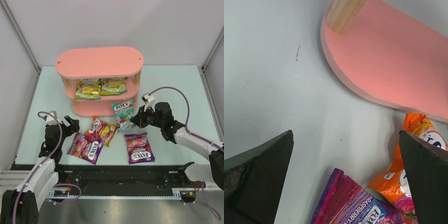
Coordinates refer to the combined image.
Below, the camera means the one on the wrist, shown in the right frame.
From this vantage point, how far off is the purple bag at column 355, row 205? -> 0.177 m
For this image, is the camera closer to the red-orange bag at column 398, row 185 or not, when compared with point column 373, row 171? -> yes
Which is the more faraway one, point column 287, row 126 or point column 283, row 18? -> point column 283, row 18
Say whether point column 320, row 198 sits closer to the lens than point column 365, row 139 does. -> yes
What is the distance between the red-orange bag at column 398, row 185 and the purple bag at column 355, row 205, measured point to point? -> 0.055 m
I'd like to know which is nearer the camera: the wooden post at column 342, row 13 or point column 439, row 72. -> the wooden post at column 342, row 13
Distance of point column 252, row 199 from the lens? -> 0.089 m
